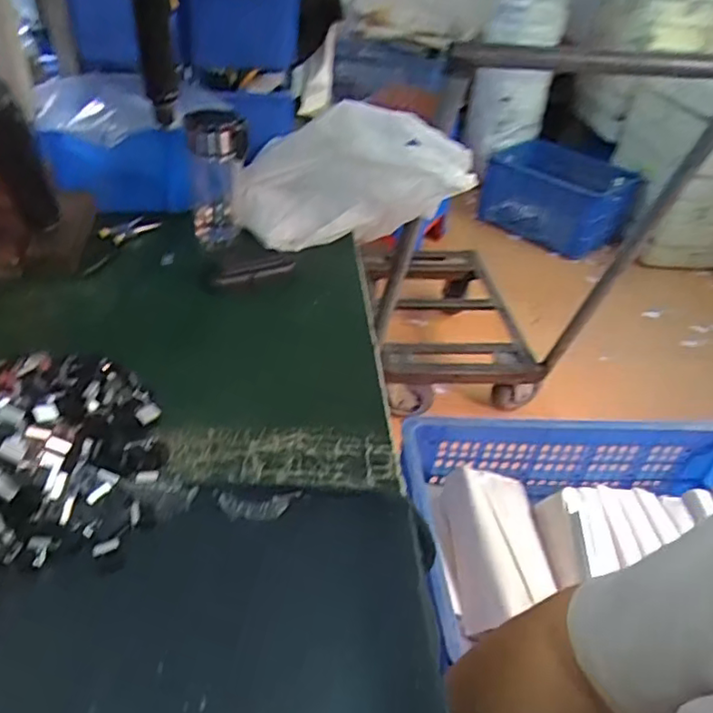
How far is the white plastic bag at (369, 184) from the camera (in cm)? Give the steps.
Endpoints: (236, 222), (447, 136)
Actual size ≈ 27.9 cm
Apparent size = √((447 - 236)² + (222 - 136)²) = 228 px
Focal length ≈ 600 px
Depth = focal length × actual size / apparent size = 600 × 27.9 / 228 = 73.4 cm
